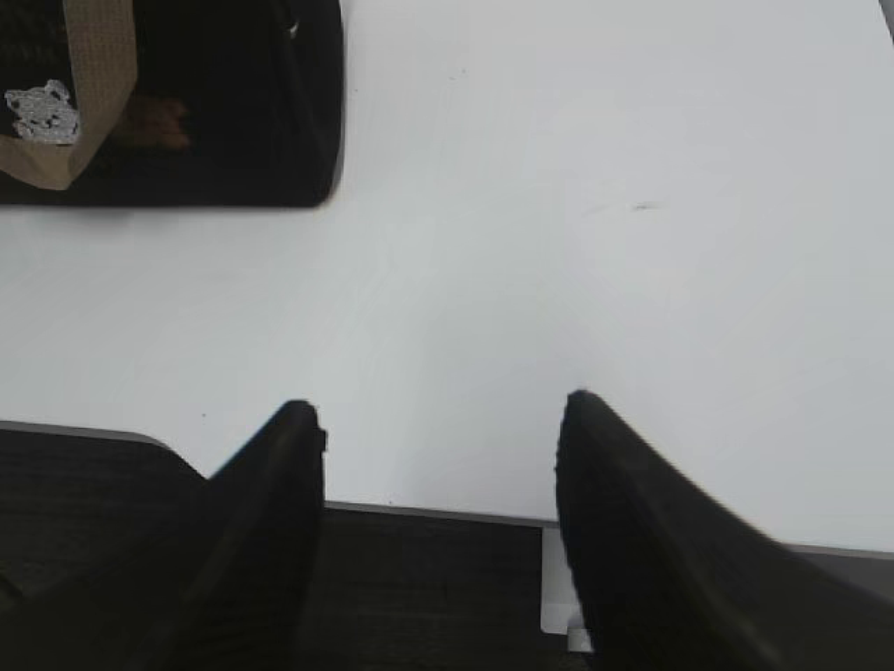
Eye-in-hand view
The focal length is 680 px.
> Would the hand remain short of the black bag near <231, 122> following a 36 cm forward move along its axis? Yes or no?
No.
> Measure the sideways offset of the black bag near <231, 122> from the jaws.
9.7 cm to the left, roughly.
